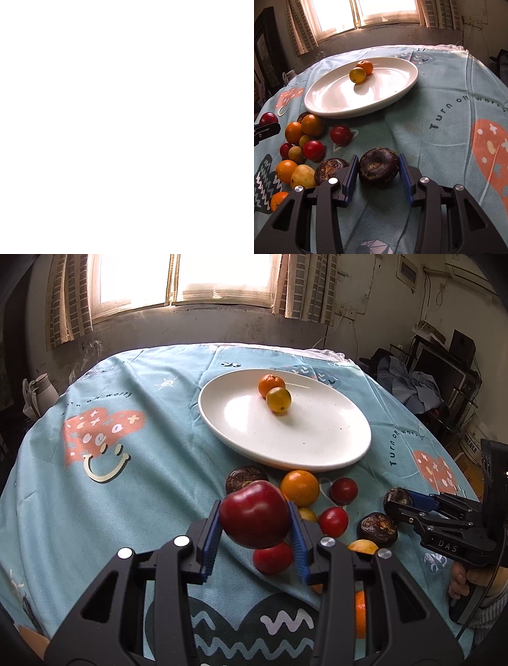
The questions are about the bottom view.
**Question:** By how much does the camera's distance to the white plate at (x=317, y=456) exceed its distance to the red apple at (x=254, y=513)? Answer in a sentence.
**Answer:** Relative to the red apple at (x=254, y=513), the white plate at (x=317, y=456) is further back by 14.3 centimetres.

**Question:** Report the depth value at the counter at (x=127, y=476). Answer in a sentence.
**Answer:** The depth of the counter at (x=127, y=476) is 18.1 centimetres.

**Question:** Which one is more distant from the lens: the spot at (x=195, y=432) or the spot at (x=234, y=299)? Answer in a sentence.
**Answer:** Seen from the camera, of the spot at (x=195, y=432) and the spot at (x=234, y=299) the further one is the spot at (x=234, y=299).

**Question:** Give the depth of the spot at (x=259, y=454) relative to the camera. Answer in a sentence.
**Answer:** The photo places the spot at (x=259, y=454) at a depth of 18.2 centimetres.

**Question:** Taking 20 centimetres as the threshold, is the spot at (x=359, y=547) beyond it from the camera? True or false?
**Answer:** false

